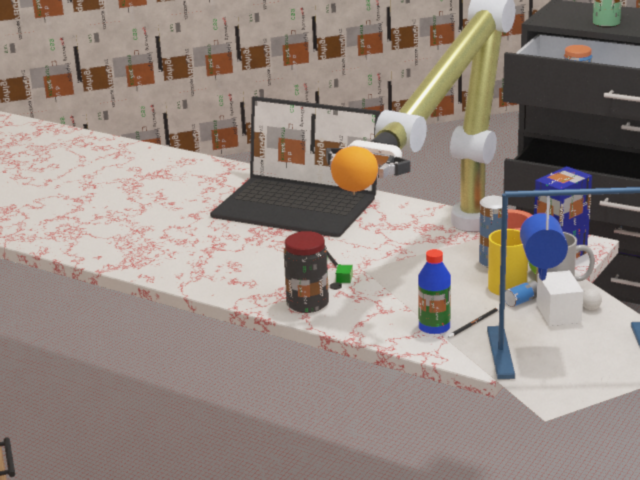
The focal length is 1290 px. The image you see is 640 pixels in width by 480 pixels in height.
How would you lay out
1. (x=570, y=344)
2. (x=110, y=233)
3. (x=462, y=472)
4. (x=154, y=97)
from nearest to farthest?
(x=570, y=344) → (x=110, y=233) → (x=462, y=472) → (x=154, y=97)

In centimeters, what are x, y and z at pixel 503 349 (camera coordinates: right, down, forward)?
(31.3, 18.7, 221.0)

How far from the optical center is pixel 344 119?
2.786m

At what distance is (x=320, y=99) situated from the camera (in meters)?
4.957

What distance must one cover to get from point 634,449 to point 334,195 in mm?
1016

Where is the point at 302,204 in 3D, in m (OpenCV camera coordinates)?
(-0.037, -0.076, 2.770)

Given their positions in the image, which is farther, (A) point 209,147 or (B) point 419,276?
(A) point 209,147

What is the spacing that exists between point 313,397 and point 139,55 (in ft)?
5.827

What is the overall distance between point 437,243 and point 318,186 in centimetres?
36.4

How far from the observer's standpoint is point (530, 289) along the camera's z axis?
7.756ft

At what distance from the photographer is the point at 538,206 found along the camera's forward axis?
2475 mm

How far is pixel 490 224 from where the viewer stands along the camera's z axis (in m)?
2.457

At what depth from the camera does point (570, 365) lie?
2179mm

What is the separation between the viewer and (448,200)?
14.732ft

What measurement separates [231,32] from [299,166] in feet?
6.544

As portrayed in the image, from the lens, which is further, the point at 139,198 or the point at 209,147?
the point at 209,147

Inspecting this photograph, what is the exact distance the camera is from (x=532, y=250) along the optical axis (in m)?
2.125
